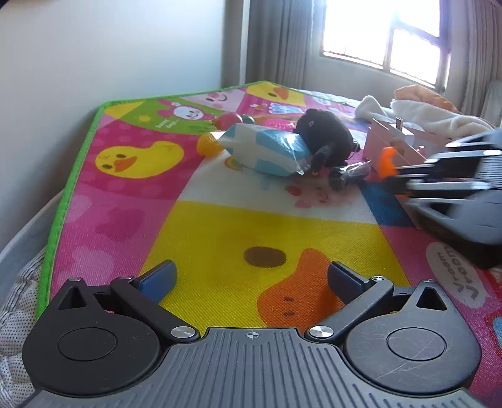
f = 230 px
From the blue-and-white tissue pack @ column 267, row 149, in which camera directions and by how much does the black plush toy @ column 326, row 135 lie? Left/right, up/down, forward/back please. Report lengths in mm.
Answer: 77 mm right, then 29 mm up, then 30 mm forward
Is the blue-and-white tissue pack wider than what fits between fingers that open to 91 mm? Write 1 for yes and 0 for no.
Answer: 0
